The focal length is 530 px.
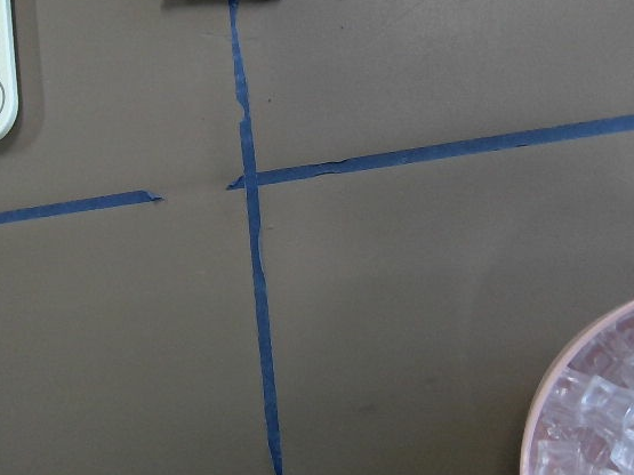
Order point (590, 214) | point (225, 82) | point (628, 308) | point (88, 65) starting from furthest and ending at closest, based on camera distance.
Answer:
point (88, 65) > point (225, 82) > point (590, 214) > point (628, 308)

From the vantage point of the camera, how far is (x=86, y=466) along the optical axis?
1.359 feet

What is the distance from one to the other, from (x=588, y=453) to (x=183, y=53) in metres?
0.384

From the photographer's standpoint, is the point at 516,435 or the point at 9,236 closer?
the point at 516,435

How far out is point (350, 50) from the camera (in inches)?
15.02

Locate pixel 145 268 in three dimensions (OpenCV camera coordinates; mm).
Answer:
(-134, 24, 410)

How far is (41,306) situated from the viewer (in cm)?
42.9

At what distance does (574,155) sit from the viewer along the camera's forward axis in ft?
1.138

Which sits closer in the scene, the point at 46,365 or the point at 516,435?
the point at 516,435

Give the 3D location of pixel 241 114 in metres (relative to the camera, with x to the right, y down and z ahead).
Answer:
(-0.057, -0.093, 0.398)

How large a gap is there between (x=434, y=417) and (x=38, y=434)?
31.4 centimetres

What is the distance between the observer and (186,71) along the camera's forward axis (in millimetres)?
409

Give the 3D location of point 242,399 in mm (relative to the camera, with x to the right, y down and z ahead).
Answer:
(-55, 119, 389)

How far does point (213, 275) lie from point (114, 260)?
84 millimetres

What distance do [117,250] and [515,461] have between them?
0.325m

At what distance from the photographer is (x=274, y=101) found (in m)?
0.392

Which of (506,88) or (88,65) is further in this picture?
(88,65)

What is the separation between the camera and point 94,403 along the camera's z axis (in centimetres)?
41.5

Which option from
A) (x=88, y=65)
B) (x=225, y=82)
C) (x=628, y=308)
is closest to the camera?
(x=628, y=308)

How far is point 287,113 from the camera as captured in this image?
39.0 cm

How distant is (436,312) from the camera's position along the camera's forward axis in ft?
1.187

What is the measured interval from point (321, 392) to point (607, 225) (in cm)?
22.0
